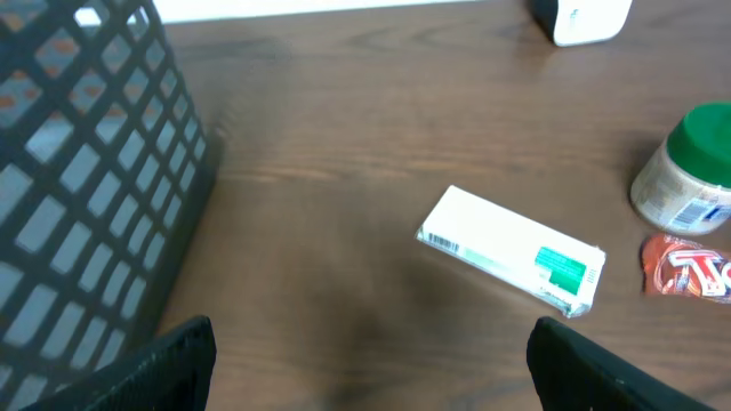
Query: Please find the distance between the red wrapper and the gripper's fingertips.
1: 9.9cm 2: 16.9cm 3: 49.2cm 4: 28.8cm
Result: 4
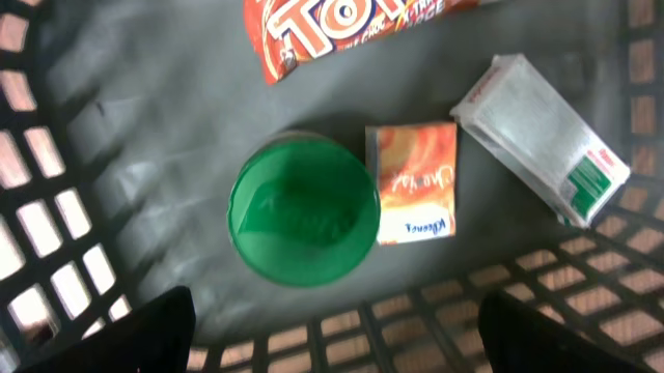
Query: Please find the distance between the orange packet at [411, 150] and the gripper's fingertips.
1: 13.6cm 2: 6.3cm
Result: 1
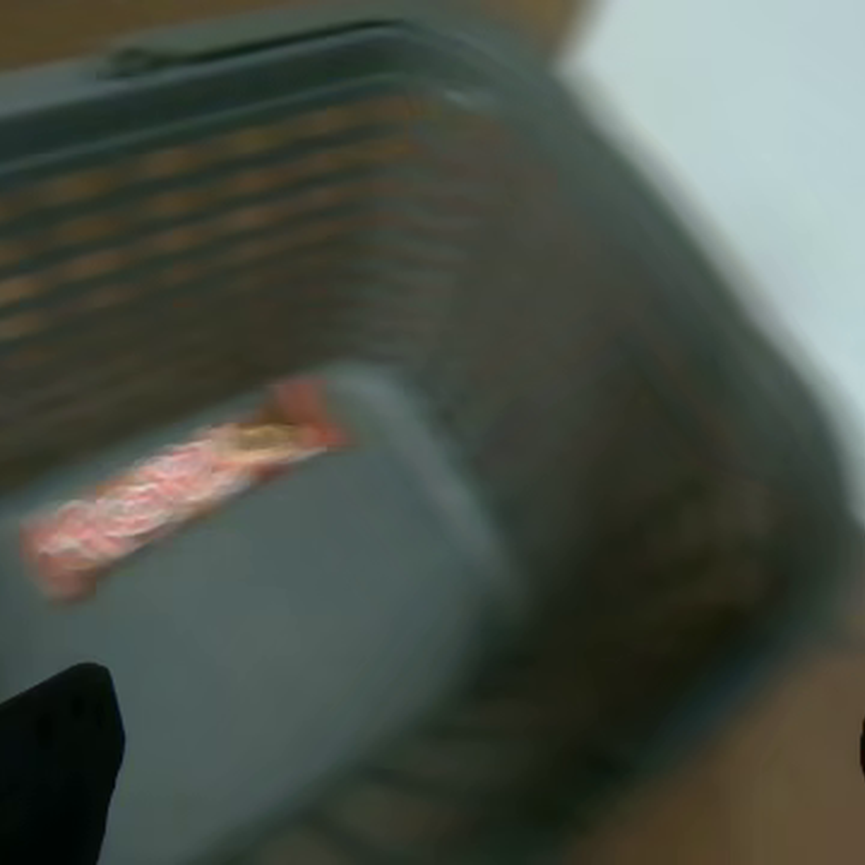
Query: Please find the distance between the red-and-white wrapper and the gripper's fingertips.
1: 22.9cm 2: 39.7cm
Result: 2
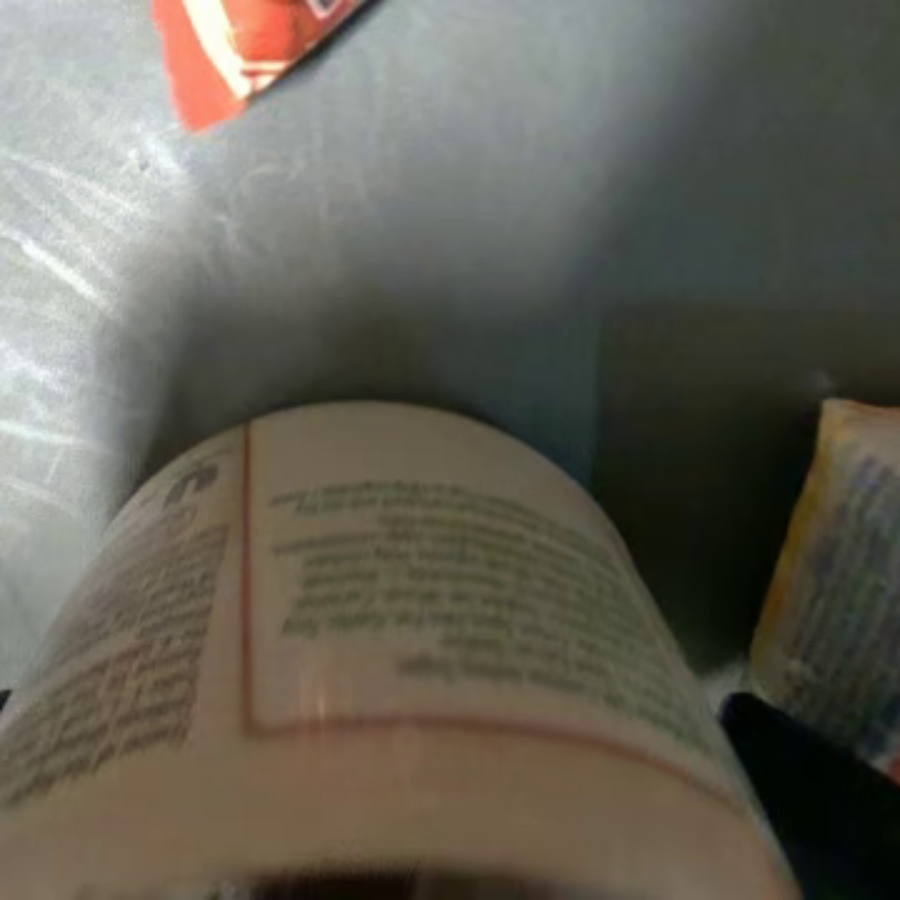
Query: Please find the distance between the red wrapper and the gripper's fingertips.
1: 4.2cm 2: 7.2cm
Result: 2
